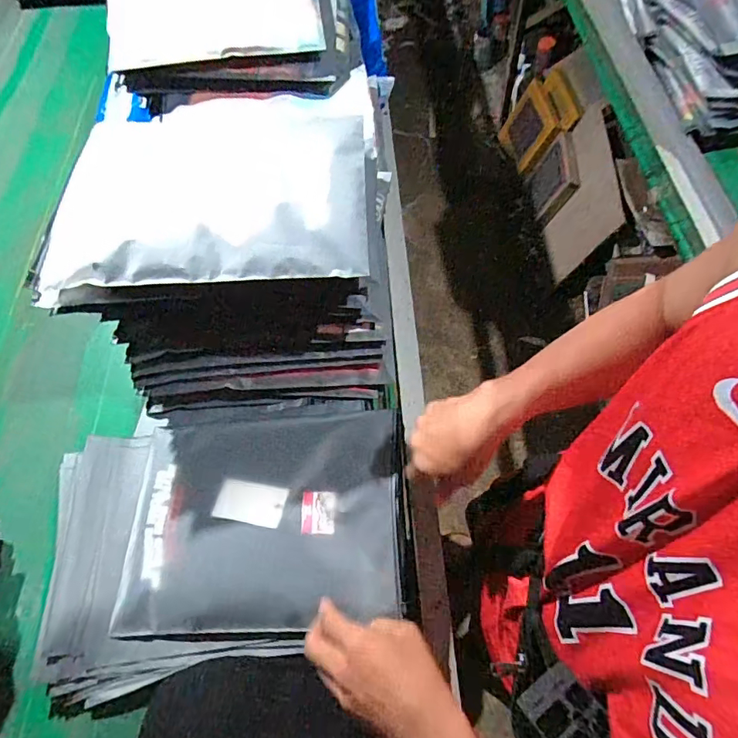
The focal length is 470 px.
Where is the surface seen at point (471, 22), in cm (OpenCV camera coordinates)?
(48.4, -163.8, 224.6)

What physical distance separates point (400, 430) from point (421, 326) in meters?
1.121

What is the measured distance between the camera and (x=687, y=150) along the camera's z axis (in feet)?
2.785

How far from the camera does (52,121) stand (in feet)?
3.581

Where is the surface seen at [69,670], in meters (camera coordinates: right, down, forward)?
(-0.334, 0.335, 0.528)

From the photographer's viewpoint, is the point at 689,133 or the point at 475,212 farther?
the point at 475,212

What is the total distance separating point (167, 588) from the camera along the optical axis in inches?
22.00

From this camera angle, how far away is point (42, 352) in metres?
0.747

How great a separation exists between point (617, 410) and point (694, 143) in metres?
0.739

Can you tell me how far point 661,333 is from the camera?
44.4 centimetres

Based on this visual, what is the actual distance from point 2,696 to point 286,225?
0.638m

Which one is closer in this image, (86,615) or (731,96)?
(86,615)

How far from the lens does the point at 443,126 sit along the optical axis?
2.149 m

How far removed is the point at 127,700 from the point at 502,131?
2298 millimetres

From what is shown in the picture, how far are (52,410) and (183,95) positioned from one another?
1.783 ft

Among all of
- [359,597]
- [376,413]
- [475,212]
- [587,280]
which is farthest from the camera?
[475,212]

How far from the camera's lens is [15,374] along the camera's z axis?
29.29 inches

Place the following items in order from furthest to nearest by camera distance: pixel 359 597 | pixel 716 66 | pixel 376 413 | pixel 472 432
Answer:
pixel 716 66 > pixel 376 413 > pixel 359 597 > pixel 472 432

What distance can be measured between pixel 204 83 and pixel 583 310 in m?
1.382

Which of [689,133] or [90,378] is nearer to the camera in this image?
[90,378]

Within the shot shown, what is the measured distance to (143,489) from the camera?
2.036 feet

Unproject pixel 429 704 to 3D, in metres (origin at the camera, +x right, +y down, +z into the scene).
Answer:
(0.046, 0.253, 0.358)

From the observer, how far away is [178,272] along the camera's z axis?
0.480 metres
